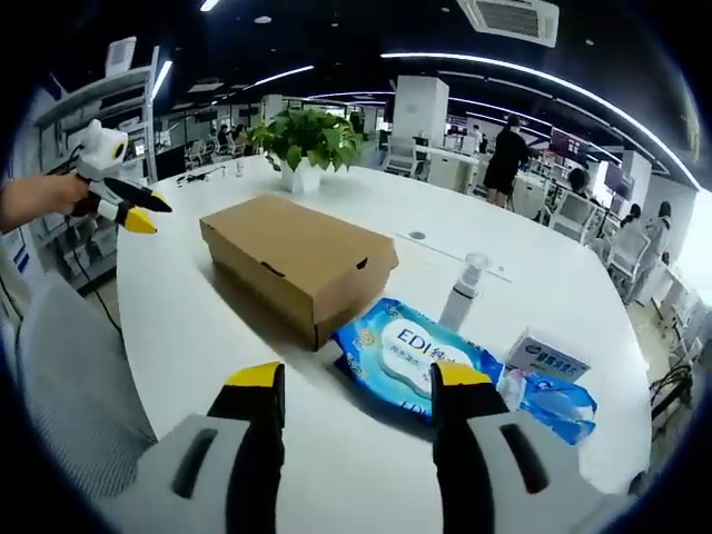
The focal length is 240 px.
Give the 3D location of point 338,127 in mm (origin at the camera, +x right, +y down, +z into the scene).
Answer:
(-60, -448, 678)

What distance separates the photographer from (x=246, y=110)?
520.1 centimetres

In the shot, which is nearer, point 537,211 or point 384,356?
point 384,356

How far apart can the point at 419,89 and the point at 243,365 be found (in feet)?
19.71

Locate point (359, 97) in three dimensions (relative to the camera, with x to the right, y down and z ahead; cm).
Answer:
(8.1, -457.1, 528.5)

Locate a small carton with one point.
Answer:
(549,359)

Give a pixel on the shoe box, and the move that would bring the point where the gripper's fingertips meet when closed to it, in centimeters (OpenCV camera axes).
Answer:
[296, 261], offset (-7.8, -5.7, 12.4)

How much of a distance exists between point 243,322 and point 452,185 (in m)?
3.15

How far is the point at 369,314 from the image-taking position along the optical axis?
0.27m

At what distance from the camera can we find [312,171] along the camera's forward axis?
2.449ft

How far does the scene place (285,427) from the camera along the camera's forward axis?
17.7 centimetres

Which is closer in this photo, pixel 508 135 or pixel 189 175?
pixel 189 175

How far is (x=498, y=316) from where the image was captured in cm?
32.3

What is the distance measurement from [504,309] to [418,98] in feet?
18.86

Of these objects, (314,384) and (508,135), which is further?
(508,135)

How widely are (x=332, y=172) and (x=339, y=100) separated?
611.5 centimetres

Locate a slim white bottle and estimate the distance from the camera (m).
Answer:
(463, 290), 0.240 m

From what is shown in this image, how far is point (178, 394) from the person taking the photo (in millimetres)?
175

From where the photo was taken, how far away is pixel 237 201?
2.242 ft

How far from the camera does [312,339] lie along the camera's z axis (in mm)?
256
